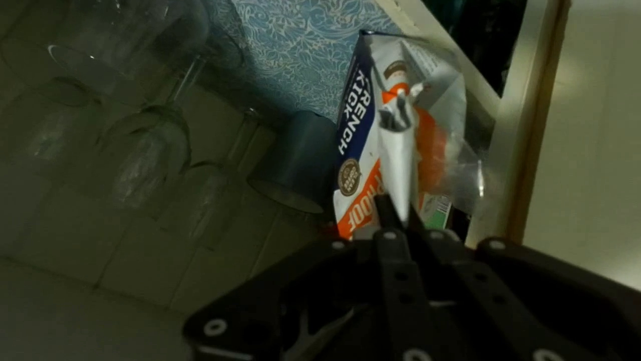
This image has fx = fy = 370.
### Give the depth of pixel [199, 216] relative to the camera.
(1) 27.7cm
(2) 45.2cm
2

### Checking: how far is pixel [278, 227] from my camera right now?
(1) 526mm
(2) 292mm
1

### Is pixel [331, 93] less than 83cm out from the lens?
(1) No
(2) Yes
2

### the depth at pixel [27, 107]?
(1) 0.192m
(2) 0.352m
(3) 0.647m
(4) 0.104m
2

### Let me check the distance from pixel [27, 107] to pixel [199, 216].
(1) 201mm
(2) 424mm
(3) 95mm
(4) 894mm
1

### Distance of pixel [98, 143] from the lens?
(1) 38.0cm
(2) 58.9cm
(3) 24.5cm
1

